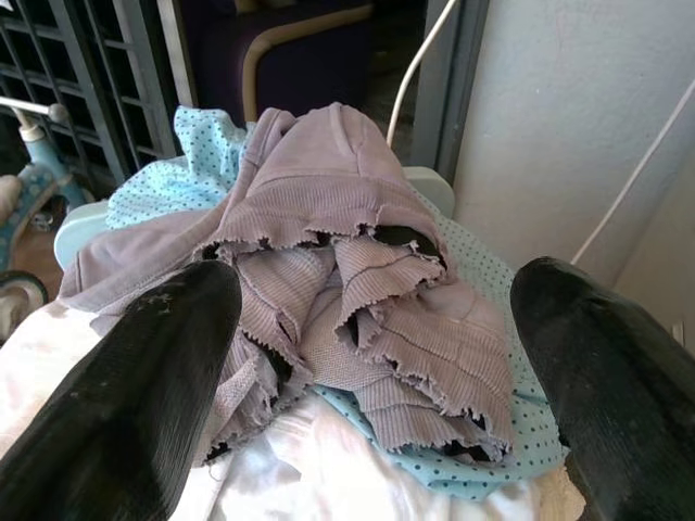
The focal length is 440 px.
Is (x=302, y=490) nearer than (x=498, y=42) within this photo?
Yes

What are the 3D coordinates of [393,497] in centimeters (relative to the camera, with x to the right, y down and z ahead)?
(1.7, 9.9, 18.4)

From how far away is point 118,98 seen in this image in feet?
3.646

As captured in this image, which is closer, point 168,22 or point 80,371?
point 80,371

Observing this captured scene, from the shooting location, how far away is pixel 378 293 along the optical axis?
202 millimetres

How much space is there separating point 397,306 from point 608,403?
14.9cm

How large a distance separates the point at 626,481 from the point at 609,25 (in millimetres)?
751

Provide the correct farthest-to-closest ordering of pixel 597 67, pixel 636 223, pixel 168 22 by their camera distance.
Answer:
pixel 168 22, pixel 636 223, pixel 597 67

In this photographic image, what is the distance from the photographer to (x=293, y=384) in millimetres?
201

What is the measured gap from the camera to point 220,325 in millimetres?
93

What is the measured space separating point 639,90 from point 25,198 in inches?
52.22

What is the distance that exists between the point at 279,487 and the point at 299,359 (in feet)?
0.183

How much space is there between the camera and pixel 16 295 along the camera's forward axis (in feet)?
3.302

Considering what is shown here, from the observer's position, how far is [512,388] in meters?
0.212

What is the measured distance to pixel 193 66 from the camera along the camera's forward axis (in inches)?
47.59

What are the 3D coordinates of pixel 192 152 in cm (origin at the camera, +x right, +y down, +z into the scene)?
(-10.7, -7.1, 29.8)

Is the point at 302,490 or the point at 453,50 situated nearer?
the point at 302,490

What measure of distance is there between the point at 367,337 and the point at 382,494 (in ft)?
0.213

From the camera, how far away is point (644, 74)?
0.654m

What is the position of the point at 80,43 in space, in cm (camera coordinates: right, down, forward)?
(-62.9, -49.6, 102.7)

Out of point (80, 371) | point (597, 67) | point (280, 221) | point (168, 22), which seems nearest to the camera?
point (80, 371)

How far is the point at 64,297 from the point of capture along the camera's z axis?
247mm

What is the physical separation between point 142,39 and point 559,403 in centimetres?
118.5
